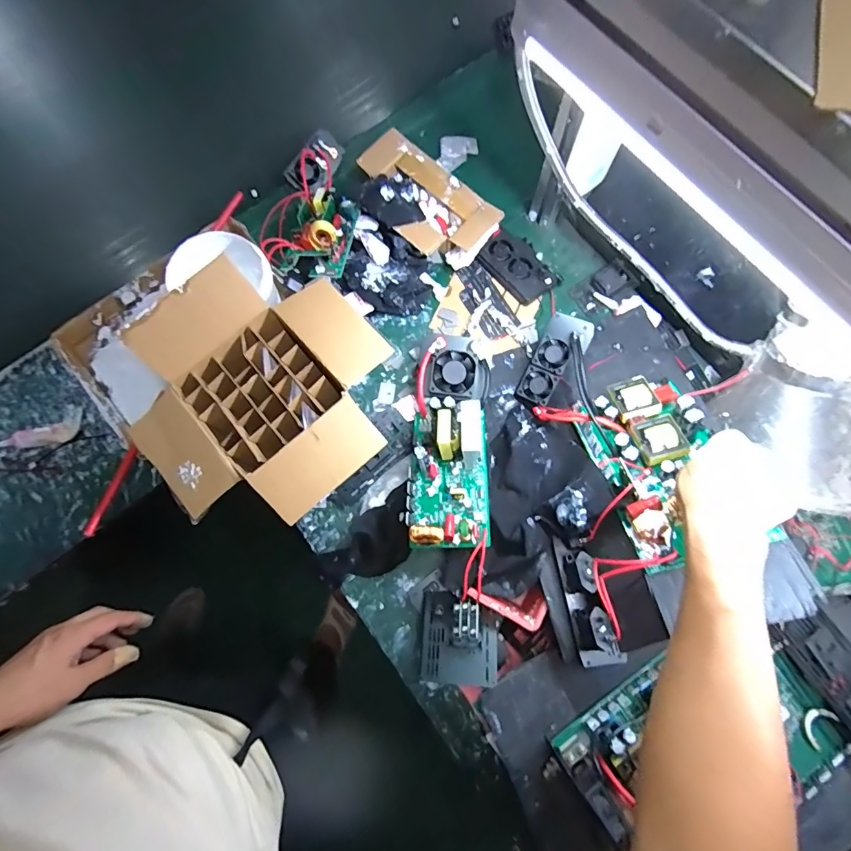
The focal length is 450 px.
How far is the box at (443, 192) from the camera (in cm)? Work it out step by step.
Edges: (360, 155), (476, 244)
Actual span ≈ 21.4 cm
Span in the image = √((476 − 360)² + (244 − 155)²) = 146 px
Depth = focal length × actual span / span in the image = 450 × 21.4 / 146 = 66.0 cm
